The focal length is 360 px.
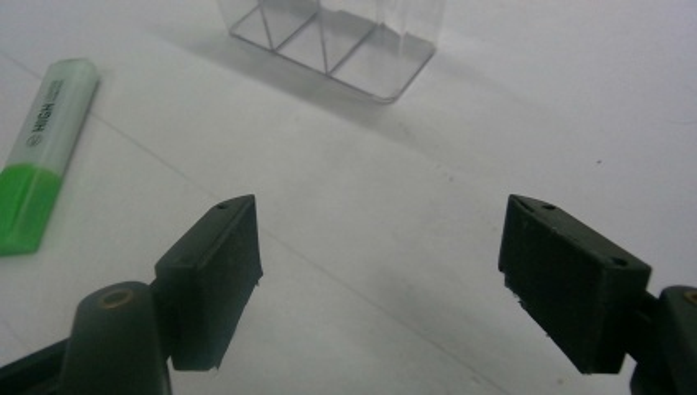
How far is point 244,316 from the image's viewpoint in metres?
0.143

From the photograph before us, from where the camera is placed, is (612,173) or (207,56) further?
(207,56)

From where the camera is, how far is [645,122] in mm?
183

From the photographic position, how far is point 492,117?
0.188 metres

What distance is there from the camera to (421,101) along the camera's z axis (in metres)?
0.197

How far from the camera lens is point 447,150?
0.179 metres

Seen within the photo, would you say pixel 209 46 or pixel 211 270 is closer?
pixel 211 270

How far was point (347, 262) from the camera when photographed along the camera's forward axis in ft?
0.501

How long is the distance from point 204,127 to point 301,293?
109mm

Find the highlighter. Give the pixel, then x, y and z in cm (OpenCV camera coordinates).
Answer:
(40,152), at (-15.1, -2.3, 17.5)

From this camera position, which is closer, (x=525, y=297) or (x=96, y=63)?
(x=525, y=297)

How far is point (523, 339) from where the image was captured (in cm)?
13.5

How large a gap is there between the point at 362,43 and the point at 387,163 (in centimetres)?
7.0

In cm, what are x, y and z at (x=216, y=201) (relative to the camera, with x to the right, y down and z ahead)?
(-6.3, 0.2, 17.1)

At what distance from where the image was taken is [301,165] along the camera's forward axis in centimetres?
17.9

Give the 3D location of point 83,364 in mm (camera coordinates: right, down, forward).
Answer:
(-37, 23, 49)

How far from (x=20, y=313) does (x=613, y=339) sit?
206mm

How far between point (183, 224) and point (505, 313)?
0.475ft
